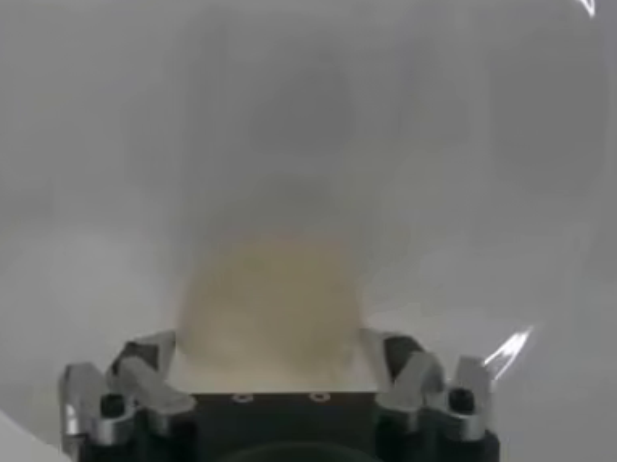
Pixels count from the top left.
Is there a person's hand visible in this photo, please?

No, there is no person's hand visible in the photo.

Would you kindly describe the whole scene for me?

A black and silver gripper reaches in from the bottom of the view, with a blurry, rounded beige object between its fingers. Behind it is a smooth, pale grey surface with soft shadows and a few bright, shiny reflections.

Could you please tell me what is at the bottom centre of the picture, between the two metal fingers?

A blurry, rounded, pale beige object

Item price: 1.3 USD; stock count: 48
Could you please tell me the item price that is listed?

The listed item price is 1.3 USD.

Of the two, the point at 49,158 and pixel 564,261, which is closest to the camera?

The point at 49,158.

